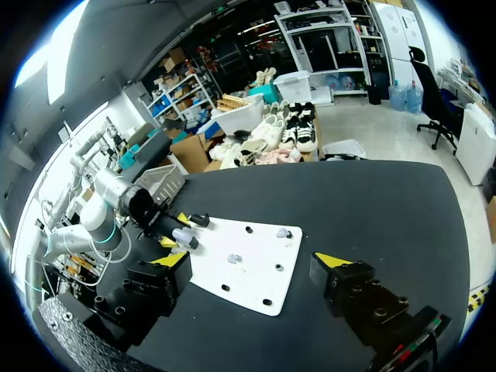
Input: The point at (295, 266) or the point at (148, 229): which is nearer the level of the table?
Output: The point at (295, 266).
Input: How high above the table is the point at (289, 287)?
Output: About 0 mm.
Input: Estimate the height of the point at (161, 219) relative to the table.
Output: About 79 mm.
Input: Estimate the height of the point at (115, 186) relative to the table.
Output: About 204 mm.
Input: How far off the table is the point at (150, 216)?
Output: About 101 mm.
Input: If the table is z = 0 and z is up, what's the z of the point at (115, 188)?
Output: About 201 mm.
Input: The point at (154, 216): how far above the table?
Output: About 94 mm.
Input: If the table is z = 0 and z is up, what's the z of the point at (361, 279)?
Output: About 178 mm.
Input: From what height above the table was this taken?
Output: About 265 mm.
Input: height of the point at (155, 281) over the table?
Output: About 218 mm.
